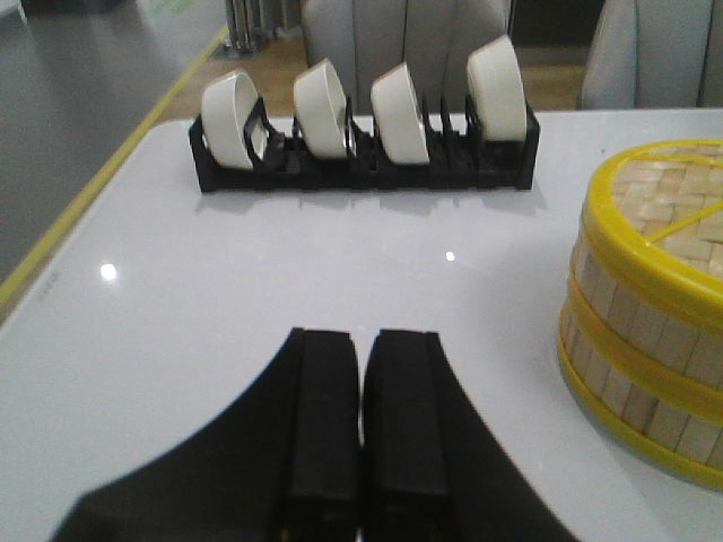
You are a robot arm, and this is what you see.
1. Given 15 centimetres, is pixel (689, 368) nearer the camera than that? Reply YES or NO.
NO
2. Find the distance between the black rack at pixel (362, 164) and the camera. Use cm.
67.0
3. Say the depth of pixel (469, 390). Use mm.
425
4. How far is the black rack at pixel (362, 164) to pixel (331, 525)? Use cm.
61.1
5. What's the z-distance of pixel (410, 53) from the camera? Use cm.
143.2
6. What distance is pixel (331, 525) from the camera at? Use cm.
7.4
